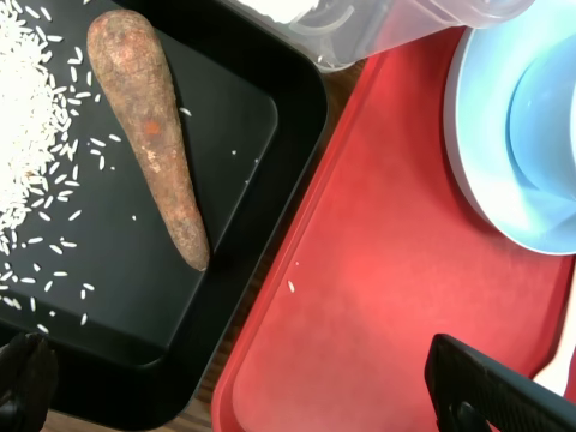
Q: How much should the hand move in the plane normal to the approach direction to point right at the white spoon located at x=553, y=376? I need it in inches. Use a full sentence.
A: Aligning the claw with the white spoon located at x=553, y=376 in the tool frame takes 8.9 in right and 6.0 in down.
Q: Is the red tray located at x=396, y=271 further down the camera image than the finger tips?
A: No.
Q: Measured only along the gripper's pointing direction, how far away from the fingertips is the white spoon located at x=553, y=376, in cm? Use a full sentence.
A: The axial distance from the jaws to the white spoon located at x=553, y=376 is 12.8 cm.
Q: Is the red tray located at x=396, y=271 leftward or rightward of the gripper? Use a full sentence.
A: The red tray located at x=396, y=271 lies to the gripper's right.
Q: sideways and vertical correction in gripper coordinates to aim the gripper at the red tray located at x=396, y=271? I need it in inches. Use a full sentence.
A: The alignment correction needed for the red tray located at x=396, y=271 in the end effector's frame is 3.9 in right and 2.6 in down.
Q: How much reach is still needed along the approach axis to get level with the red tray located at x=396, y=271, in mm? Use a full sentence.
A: In the gripper's forward direction, the gap from the tips to the red tray located at x=396, y=271 measures 133 mm.
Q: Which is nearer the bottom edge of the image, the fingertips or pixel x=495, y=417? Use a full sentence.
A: Pixel x=495, y=417 is nearer the bottom of the image than the fingertips.
